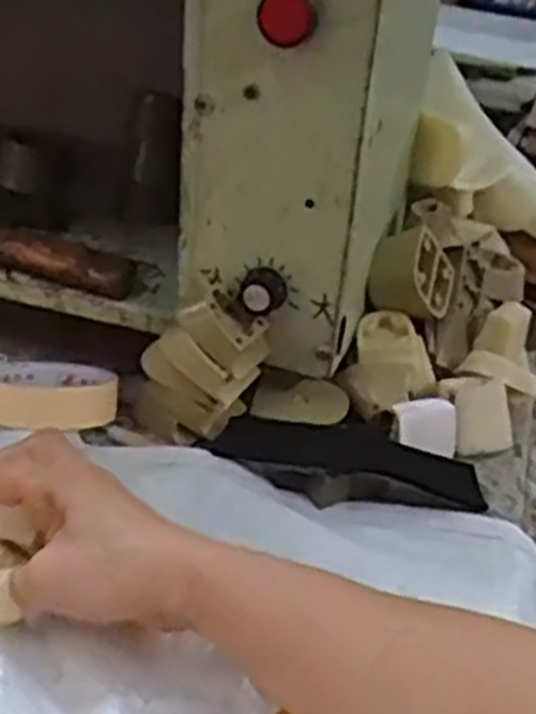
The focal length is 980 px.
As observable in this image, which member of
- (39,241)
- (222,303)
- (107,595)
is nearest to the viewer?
(107,595)

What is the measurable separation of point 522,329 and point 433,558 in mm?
221

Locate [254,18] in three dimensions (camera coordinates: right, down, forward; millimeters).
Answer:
(-7, -170, 507)

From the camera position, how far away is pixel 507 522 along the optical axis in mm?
545

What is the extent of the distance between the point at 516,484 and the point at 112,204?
1.149 feet

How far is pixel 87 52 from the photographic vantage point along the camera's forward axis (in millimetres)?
740

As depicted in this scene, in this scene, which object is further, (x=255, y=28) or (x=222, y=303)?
(x=222, y=303)

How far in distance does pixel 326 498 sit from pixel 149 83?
34.4 centimetres

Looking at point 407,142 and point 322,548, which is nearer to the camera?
point 322,548

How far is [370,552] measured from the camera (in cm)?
49.5

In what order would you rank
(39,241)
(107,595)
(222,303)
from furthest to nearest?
(39,241) → (222,303) → (107,595)

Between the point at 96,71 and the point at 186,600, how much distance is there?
483 mm

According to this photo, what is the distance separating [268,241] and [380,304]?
112 mm

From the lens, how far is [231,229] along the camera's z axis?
0.565m

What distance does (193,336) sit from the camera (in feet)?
1.831

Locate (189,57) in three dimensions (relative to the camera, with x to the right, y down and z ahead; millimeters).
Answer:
(-42, -158, 530)

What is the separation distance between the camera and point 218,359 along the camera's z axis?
21.87 inches

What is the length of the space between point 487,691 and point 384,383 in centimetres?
30.5

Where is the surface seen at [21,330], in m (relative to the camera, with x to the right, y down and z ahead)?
(-0.167, -0.017, 0.665)

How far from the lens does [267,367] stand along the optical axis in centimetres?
59.6

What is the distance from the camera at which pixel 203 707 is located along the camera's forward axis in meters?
0.402

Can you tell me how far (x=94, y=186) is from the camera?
0.730m
